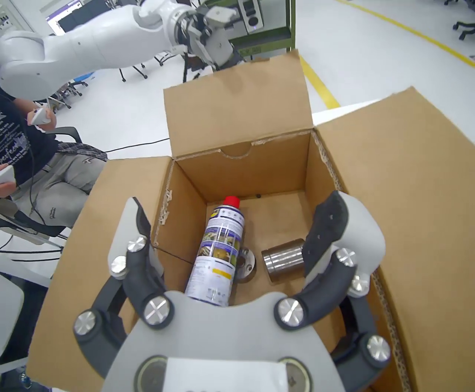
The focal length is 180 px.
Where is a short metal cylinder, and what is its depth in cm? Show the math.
Position in the image: (283, 259)
Edges: (281, 244), (292, 277)
Apparent size = √((292 - 281)² + (277 - 244)²) = 35 px
Actual size ≈ 5.3 cm
Distance from the camera = focal length × actual size / apparent size = 180 × 5.3 / 35 = 27.3 cm
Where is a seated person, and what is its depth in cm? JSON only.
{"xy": [34, 155], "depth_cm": 67.0}
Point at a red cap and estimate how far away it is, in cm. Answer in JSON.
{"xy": [231, 201], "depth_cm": 34.2}
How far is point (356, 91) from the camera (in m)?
1.437
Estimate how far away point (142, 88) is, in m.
2.490
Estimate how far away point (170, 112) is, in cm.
29.4
